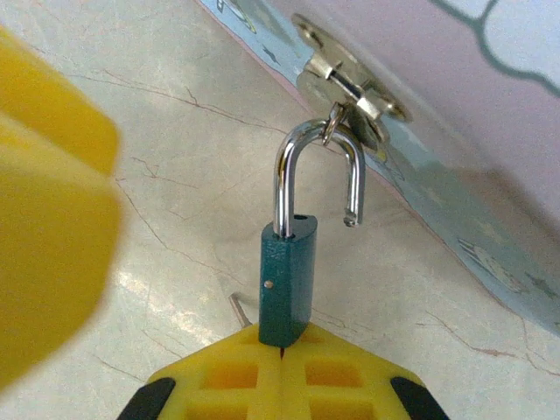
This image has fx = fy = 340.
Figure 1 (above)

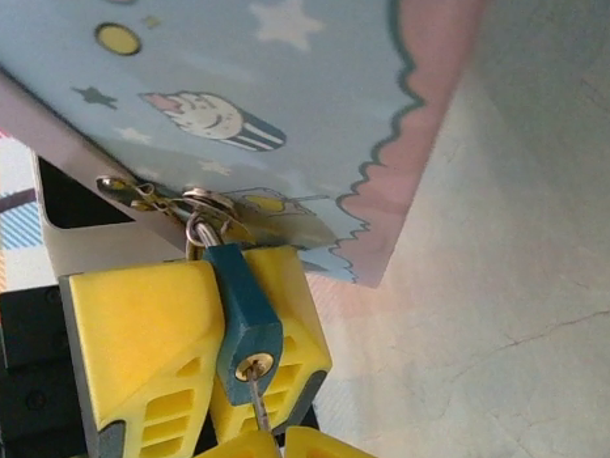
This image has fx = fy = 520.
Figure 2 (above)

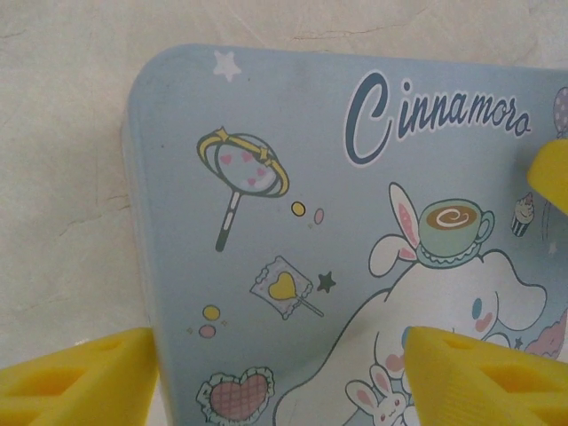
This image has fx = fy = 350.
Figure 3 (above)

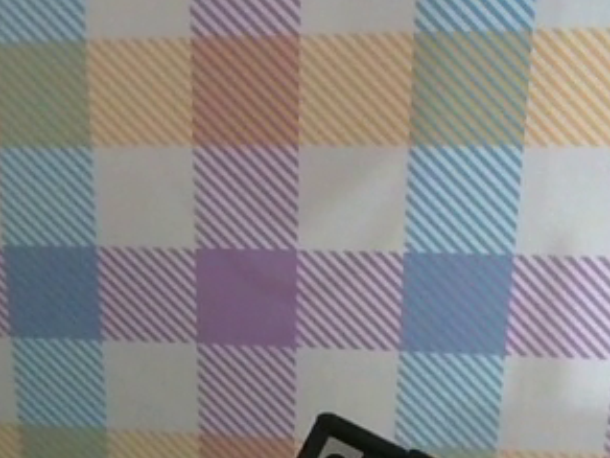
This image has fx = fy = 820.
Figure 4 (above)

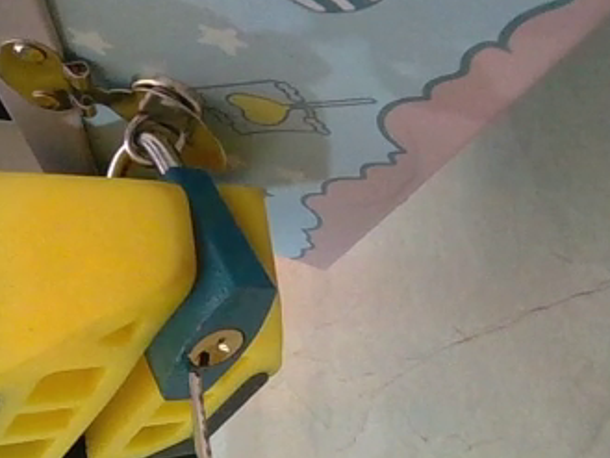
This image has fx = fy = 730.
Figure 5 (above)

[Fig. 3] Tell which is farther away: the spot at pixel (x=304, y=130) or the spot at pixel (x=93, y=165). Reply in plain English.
The spot at pixel (x=93, y=165) is the more distant one.
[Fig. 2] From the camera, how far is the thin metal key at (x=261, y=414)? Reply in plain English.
About 4.2 in from the camera.
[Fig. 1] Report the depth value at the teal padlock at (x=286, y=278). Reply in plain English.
It's about 2.7 in away.
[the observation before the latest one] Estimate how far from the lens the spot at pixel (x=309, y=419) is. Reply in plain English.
Close to 29.1 in.
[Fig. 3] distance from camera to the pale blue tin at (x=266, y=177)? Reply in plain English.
The pale blue tin at (x=266, y=177) sits about 3.1 in away.
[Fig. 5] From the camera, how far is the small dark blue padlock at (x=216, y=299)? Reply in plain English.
The camera is 3.7 in from the small dark blue padlock at (x=216, y=299).
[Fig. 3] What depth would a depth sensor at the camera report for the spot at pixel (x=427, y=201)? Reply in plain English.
Depth: 4.1 in.
